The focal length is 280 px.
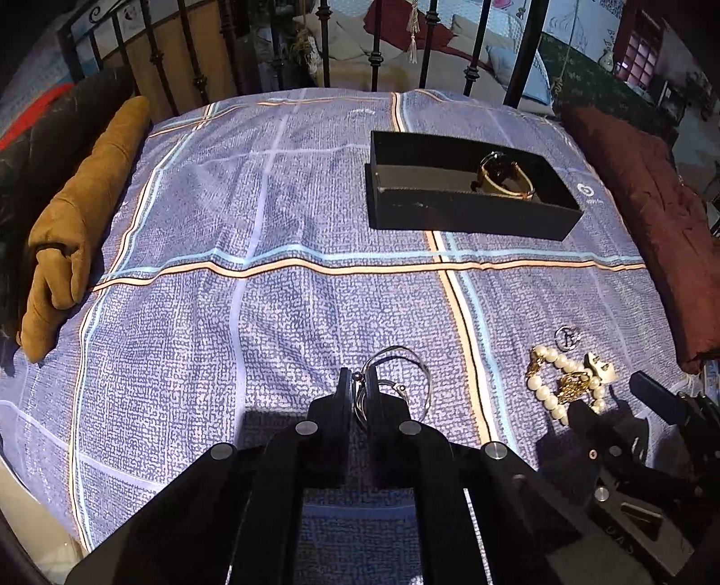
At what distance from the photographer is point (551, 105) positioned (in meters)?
0.79

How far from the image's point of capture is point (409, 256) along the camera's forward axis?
20.3 centimetres

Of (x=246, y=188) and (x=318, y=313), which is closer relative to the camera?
(x=318, y=313)

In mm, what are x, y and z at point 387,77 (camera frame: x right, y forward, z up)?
(103, 819, 824)

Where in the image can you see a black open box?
[468,191]

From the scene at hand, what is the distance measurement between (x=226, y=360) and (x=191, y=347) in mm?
30

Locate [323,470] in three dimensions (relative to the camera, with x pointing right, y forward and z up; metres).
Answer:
(-0.009, 0.059, -0.045)

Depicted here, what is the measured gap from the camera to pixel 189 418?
0.13 m

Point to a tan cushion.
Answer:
(76,234)

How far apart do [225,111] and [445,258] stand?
400mm

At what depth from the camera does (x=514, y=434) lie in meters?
0.13

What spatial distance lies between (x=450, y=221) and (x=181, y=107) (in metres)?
0.81

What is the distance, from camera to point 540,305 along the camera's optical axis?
0.586 feet

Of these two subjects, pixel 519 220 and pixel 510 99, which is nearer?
pixel 519 220

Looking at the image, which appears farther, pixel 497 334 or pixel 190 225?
pixel 190 225

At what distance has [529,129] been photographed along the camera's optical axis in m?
0.33

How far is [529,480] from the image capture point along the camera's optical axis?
1.78 inches

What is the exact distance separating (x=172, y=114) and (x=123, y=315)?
2.435 feet

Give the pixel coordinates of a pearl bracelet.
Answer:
[558,383]

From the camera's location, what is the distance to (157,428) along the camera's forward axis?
12.3cm

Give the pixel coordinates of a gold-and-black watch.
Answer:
(504, 175)
